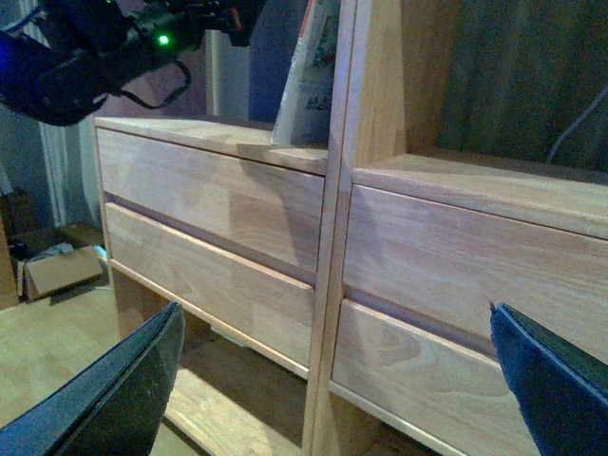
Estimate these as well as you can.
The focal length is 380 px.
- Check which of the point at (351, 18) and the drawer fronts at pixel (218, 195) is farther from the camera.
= drawer fronts at pixel (218, 195)
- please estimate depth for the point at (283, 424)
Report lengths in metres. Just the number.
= 0.869
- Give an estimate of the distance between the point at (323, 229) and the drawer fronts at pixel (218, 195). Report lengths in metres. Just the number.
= 0.197
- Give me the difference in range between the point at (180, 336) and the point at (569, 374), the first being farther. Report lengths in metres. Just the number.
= 0.025
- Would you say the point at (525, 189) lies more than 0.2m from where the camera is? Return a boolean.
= True
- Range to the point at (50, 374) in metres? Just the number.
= 1.140
